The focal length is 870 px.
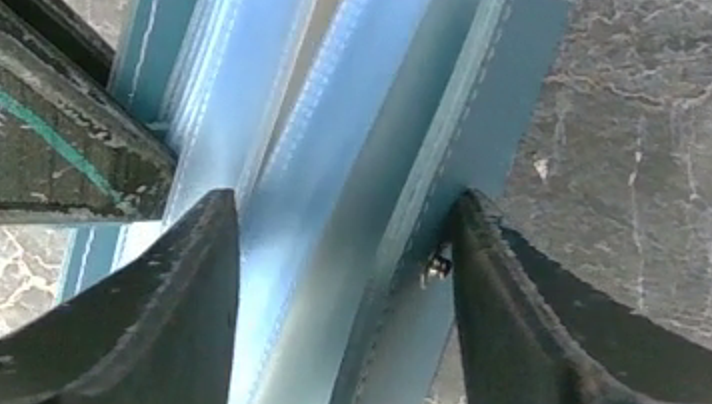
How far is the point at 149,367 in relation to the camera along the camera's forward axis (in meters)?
0.080

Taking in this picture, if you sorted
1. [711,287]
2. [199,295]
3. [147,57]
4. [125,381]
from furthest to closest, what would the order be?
[711,287]
[147,57]
[199,295]
[125,381]

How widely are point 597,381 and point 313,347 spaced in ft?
0.267

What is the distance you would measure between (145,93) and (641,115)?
0.101 meters

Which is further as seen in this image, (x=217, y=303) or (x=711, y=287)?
(x=711, y=287)

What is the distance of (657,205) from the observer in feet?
0.593

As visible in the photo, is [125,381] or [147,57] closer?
[125,381]

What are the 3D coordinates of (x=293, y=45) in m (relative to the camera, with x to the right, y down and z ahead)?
(-0.010, -0.025, 0.137)

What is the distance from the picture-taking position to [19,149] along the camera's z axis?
0.133m

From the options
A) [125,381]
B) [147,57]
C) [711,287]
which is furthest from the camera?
[711,287]

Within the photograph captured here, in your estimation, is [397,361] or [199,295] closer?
[199,295]

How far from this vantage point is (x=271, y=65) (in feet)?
0.456

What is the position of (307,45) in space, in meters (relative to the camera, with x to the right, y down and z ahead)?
(-0.008, -0.025, 0.136)

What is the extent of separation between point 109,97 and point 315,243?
0.131 feet

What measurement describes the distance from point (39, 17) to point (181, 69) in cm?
2.4

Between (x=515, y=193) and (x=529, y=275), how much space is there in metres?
0.090

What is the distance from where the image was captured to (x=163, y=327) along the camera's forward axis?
0.088m

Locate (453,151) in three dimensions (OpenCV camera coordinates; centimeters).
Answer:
(1.5, -0.8, 13.5)

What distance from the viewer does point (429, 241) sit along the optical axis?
138mm

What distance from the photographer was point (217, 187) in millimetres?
144

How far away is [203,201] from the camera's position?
0.135 meters

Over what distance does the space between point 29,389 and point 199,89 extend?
7.9 centimetres

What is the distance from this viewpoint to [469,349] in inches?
4.69
